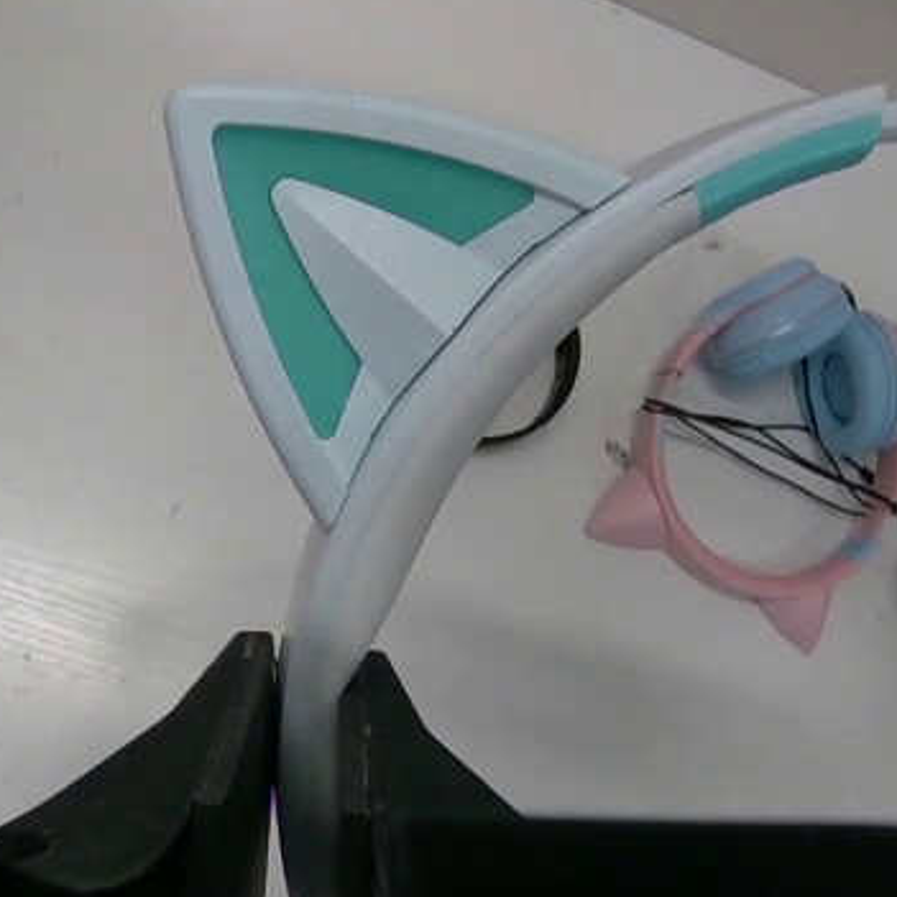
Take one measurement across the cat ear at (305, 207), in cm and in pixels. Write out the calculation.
Actual size ≈ 3.8 cm
Endpoints: (177, 96), (454, 335)
Apparent size = sqrt((454 - 177)^2 + (335 - 96)^2) = 366 px
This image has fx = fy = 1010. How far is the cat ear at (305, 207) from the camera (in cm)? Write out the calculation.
Distance from the camera = focal length * actual size / apparent size = 1010 * 3.8 / 366 = 10.5 cm
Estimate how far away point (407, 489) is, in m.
0.12
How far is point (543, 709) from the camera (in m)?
0.59
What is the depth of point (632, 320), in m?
0.64
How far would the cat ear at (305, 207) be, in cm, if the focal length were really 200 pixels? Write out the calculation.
Distance from the camera = focal length * actual size / apparent size = 200 * 3.8 / 366 = 2.1 cm
